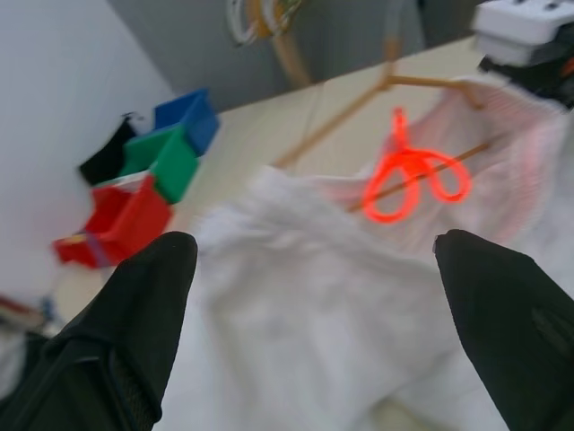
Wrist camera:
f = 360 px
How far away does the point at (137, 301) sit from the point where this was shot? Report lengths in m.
0.066

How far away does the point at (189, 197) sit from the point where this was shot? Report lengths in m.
0.622

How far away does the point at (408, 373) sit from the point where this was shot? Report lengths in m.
0.251

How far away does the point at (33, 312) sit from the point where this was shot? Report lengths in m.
0.563

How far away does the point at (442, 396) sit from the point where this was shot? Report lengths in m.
0.237

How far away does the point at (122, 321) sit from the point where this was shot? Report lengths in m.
0.061

